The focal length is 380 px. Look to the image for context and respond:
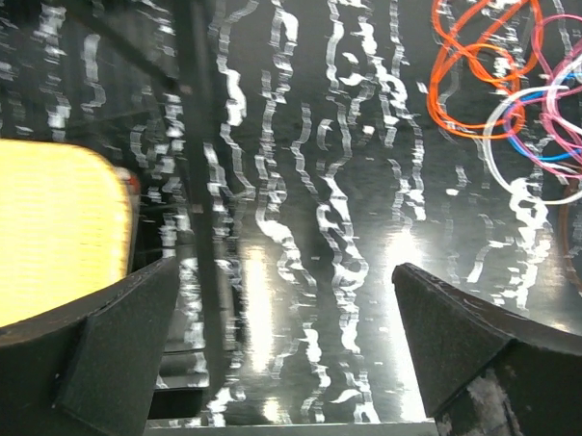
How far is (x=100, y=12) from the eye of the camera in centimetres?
36.9

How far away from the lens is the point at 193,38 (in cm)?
31.7

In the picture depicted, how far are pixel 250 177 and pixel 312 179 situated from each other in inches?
2.25

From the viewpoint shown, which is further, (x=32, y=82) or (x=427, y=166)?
(x=32, y=82)

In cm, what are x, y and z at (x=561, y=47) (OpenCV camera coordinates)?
(23.1, -14.6, 31.9)

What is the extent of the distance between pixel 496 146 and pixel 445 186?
5.5 cm

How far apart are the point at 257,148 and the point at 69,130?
189 mm

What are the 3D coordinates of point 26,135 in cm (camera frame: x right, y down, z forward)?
(-26.3, -8.3, 37.3)

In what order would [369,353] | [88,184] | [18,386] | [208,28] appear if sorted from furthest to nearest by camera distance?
[208,28]
[369,353]
[88,184]
[18,386]

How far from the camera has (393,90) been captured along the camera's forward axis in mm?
333

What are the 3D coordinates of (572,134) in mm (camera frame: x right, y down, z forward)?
(238, -71, 314)

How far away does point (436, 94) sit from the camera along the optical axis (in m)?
0.329

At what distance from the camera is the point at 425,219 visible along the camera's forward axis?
0.325 m

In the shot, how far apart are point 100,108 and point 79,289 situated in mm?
175

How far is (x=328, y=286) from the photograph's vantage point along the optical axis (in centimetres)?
33.2

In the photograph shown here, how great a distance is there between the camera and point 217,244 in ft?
1.131

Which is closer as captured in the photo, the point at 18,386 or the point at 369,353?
the point at 18,386

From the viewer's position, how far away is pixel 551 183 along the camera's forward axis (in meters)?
0.314

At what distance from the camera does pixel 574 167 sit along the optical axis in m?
0.312

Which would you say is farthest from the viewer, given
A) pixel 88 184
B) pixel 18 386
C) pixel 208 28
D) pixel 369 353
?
pixel 208 28

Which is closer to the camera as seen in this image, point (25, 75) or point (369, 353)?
point (369, 353)

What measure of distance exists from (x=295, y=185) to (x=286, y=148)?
1.35 inches

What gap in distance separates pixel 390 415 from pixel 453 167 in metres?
0.222
